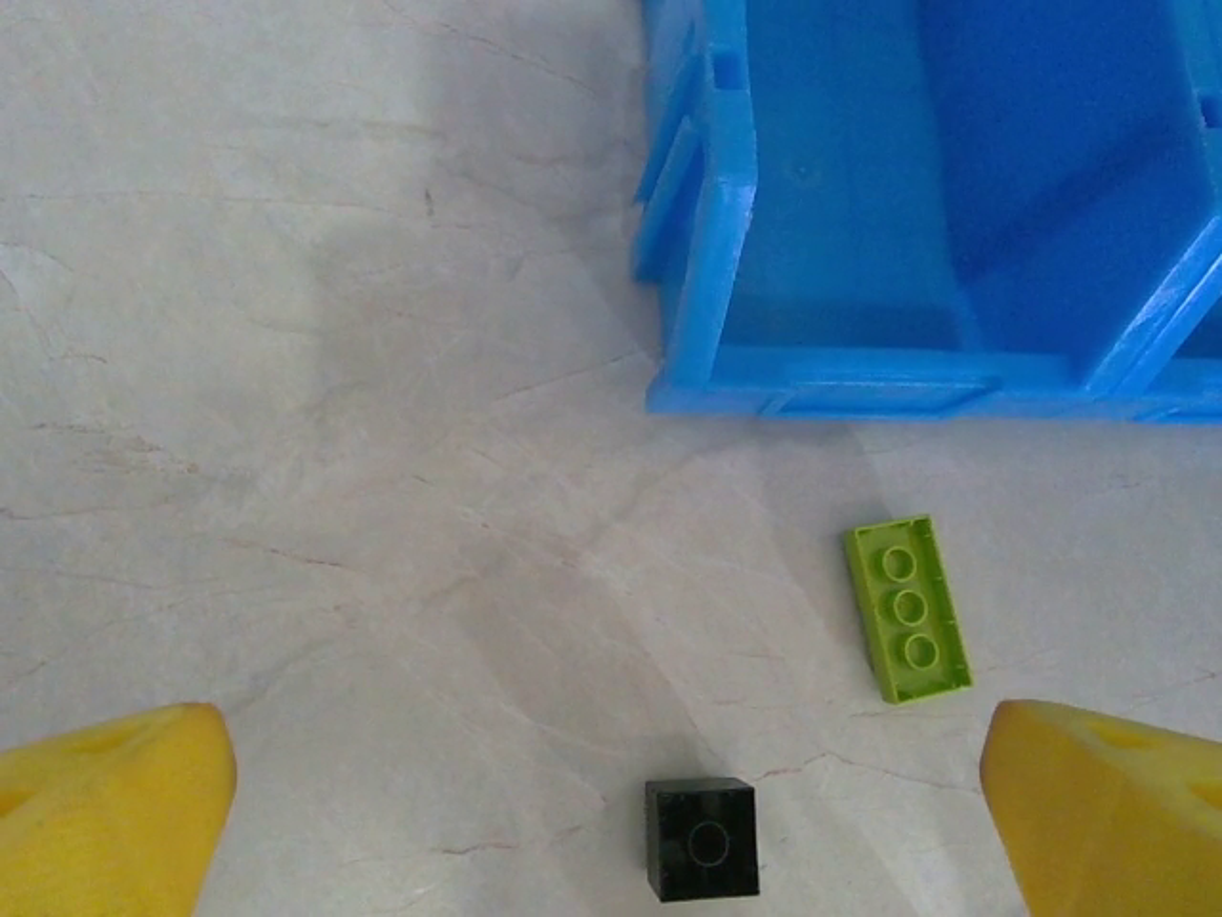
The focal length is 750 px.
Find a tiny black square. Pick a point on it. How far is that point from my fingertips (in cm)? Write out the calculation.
Where the fingertips would meet: at (606, 744), depth ≈ 9.3 cm
Tiny black square: at (697, 820), depth ≈ 23.4 cm
Forward = object depth - fingertip depth = 23.4 - 9.3 = 14.1 cm
Right of the fingertips ≈ 3.0 cm
Down from the fingertips ≈ 7.8 cm
Distance = √(forward² + right² + down²) = √(14.1² + 3.0² + 7.8²) = 16.4 cm
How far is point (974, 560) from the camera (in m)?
0.292
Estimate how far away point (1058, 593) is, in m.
0.294
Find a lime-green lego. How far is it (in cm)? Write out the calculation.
Position in the image: (919, 658)
Opposite edges: (885, 523), (928, 696)
Apparent size = √((928 - 885)² + (696 - 523)²) = 178 px
True size ≈ 6.3 cm
Depth = focal length × true size / apparent size = 750 × 6.3 / 178 = 26.5 cm
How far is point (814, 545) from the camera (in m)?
0.283
